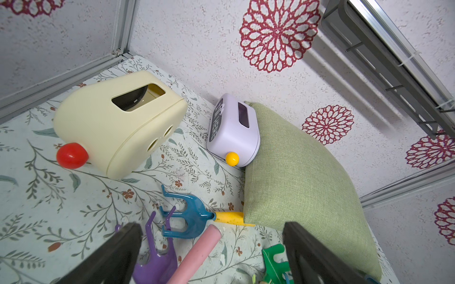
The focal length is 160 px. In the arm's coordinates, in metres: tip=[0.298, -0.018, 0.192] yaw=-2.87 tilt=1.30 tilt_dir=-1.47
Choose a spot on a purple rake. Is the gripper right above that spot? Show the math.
Purple rake: pixel (157, 265)
Spot straight below the gripper: (144, 271)
Error right in the image ≈ 0.017 m
Error up in the image ≈ 0.008 m
Image right, in the arm's axes = (cos(yaw), sin(yaw)) = (cos(-2.87), sin(-2.87)) = (-0.963, -0.268)
Image up, in the arm's axes = (-sin(yaw), cos(yaw)) = (0.268, -0.963)
Move = error right × image right + error up × image up = 0.017 × (-0.963, -0.268) + 0.008 × (0.268, -0.963) = (-0.014, -0.012) m
New position = tip + move = (0.298, -0.018) + (-0.014, -0.012) = (0.284, -0.030) m
Distance to move = √((-0.014)² + (-0.012)²) = 0.018 m
Lined up (within 0.02 m)? 0.018 < 0.02, so yes
